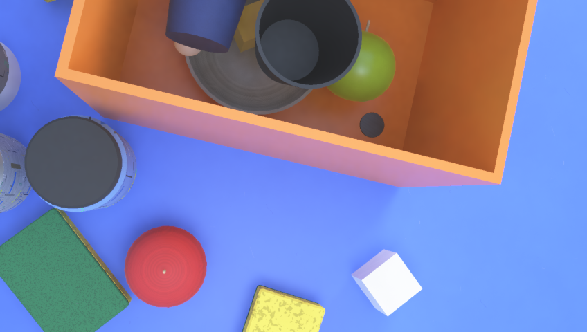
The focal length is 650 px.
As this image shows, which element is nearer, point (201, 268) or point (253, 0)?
point (201, 268)

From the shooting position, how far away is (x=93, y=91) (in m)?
0.44

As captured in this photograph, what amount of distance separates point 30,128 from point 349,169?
300mm

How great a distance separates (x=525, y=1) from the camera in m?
0.46

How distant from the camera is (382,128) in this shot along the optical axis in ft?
2.15

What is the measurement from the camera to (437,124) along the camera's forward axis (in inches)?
22.73

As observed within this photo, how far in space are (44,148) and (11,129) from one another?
133 mm

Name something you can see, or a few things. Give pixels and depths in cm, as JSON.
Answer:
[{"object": "coin", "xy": [372, 124], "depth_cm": 65.5}, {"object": "jar", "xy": [79, 164], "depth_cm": 50.1}, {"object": "cup", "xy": [307, 41], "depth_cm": 58.4}, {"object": "block", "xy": [386, 281], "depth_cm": 61.3}]

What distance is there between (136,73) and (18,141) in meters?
0.12

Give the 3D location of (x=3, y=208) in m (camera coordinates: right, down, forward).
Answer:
(-0.251, 0.037, 0.565)

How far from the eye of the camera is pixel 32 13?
61.5 cm

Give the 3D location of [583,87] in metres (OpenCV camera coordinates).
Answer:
(0.311, -0.084, 0.698)

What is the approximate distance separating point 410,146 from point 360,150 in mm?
220

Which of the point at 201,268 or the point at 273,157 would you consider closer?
the point at 201,268

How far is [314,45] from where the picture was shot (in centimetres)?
58.5

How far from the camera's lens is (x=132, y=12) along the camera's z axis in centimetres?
60.7

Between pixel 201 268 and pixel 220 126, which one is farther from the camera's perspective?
pixel 201 268

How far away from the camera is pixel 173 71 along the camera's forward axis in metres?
0.63
